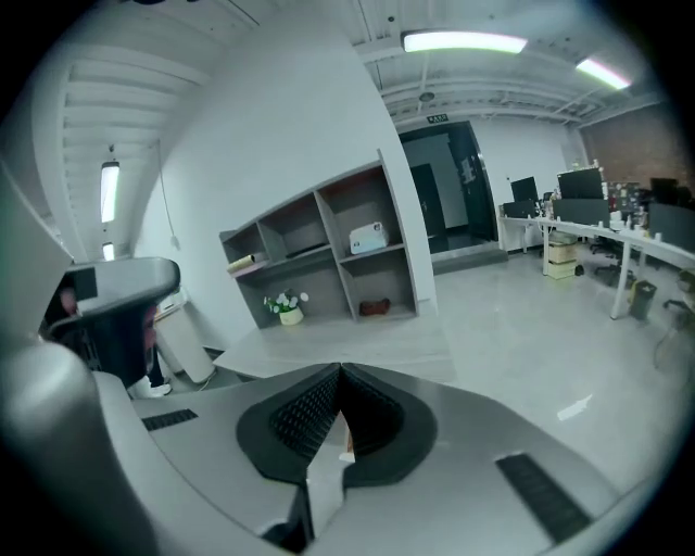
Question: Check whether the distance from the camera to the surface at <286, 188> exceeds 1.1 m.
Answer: no

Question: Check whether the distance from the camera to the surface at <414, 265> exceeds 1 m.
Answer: no

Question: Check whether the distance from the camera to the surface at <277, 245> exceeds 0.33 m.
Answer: yes

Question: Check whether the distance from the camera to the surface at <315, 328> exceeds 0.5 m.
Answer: yes

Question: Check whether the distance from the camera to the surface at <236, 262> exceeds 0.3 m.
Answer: yes

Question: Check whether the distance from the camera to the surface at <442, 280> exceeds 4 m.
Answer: no

